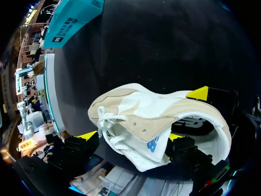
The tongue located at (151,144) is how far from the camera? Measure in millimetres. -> Roughly 84 millimetres.
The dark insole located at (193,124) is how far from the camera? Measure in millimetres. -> Roughly 114 millimetres.
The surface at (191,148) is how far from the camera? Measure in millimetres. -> Roughly 54 millimetres.
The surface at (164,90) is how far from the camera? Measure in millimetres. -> Roughly 164 millimetres.
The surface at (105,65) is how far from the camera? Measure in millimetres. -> Roughly 214 millimetres.
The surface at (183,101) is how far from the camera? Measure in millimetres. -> Roughly 98 millimetres.
